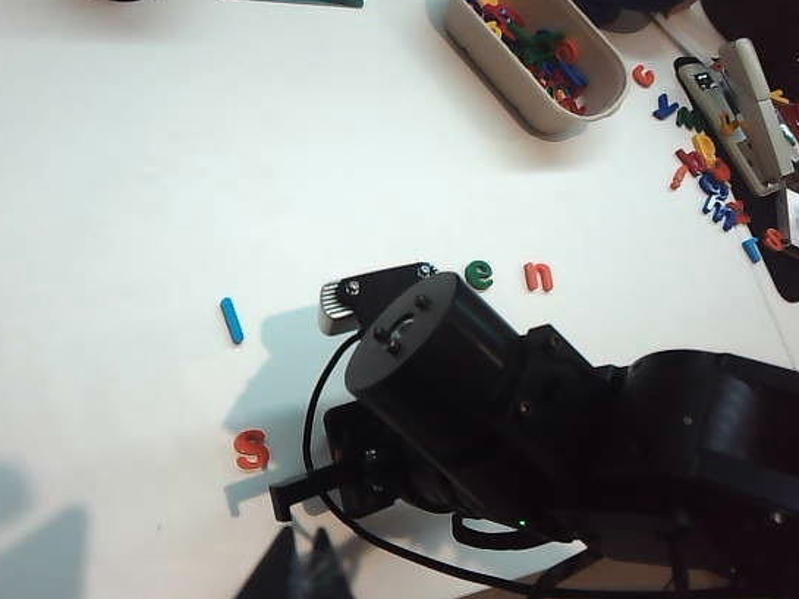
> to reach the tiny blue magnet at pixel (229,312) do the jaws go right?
No
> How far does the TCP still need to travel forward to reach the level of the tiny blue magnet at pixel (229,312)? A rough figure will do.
31cm
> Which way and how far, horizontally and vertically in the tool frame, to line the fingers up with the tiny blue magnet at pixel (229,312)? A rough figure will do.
Left 8cm, then down 15cm
